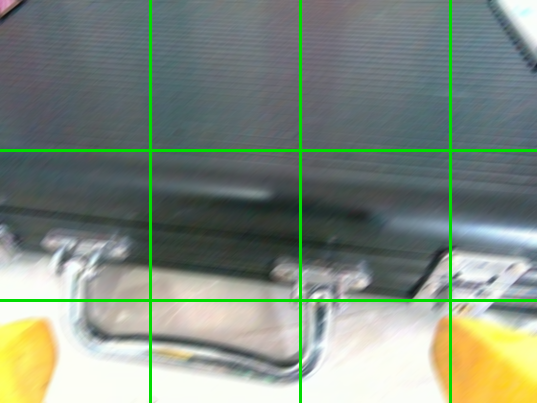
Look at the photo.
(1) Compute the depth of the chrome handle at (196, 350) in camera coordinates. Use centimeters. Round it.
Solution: It's 14 cm away.
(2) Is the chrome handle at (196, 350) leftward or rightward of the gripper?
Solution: From what I can see, left.
